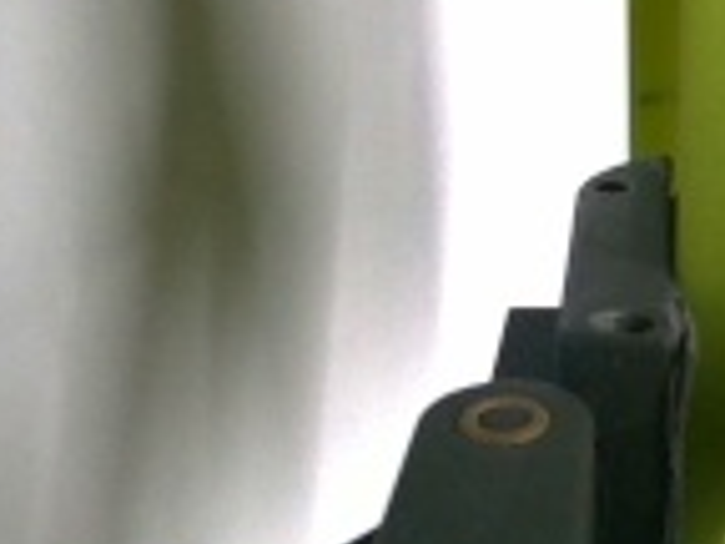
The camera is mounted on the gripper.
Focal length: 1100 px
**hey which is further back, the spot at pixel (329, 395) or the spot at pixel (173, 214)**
The spot at pixel (329, 395) sits farther back.

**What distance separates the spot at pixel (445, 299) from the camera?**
Looks like 0.187 m.

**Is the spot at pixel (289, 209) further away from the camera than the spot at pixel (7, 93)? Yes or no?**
yes

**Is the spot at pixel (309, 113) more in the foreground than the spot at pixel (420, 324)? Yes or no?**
yes

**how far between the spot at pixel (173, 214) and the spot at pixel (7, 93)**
It comes to 0.025 m.

